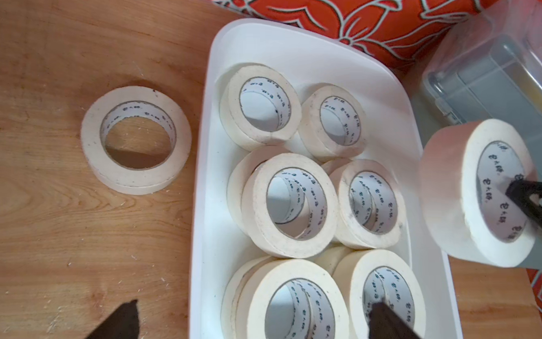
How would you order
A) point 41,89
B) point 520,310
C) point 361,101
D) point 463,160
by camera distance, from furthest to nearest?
point 520,310 > point 361,101 > point 41,89 > point 463,160

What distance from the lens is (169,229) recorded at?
0.319m

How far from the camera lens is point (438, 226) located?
25.0cm

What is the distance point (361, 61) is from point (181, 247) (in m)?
0.359

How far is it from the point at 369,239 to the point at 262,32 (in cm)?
28.7

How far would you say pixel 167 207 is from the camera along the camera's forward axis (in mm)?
325

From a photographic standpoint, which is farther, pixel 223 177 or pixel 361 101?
pixel 361 101

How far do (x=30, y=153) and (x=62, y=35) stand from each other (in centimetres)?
15.1

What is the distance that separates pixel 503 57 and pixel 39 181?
1.917ft

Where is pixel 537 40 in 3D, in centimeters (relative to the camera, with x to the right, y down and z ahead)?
(36.0, -16.5, 39.7)

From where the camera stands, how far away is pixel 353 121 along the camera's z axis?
0.465m

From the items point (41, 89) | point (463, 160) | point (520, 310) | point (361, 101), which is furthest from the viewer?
point (520, 310)

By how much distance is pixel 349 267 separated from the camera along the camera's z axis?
0.334 m

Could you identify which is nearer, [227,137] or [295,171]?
[295,171]

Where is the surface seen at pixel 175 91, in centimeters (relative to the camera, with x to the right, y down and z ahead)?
(-13.4, -10.2, 37.1)

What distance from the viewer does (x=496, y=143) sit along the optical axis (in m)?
0.265

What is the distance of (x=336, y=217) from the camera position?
337 millimetres

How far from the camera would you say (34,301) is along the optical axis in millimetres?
247

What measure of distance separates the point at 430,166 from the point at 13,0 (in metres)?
0.502

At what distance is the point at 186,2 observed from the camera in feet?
1.374

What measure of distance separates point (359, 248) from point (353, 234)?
0.030 m

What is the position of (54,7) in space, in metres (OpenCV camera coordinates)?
(-0.282, -0.197, 0.327)

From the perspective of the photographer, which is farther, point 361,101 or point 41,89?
point 361,101
